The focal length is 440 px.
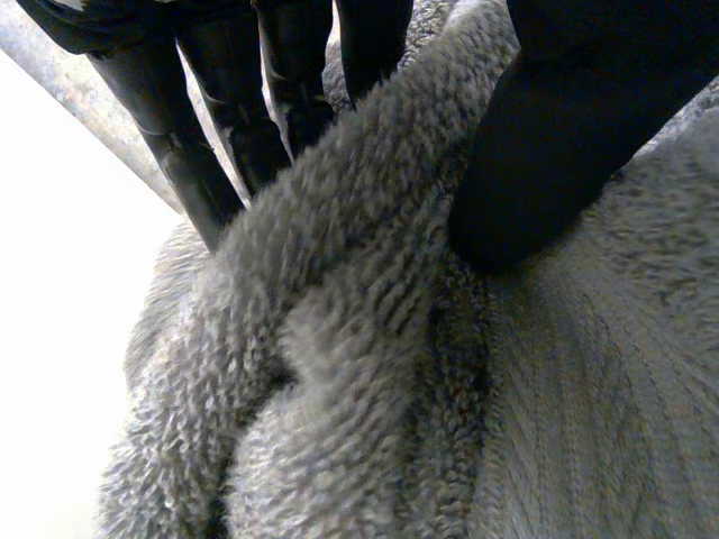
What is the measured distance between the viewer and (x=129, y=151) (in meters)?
0.46

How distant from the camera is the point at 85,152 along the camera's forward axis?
43.1cm

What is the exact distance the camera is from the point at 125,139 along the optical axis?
45.9 cm

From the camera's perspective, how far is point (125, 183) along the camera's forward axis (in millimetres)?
436

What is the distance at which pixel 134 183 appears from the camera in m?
0.44

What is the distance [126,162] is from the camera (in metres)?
0.46

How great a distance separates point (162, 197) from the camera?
0.47 meters

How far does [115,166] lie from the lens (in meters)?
0.44

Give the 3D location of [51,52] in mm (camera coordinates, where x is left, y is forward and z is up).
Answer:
(311, 440, 223)

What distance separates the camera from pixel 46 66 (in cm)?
44.2
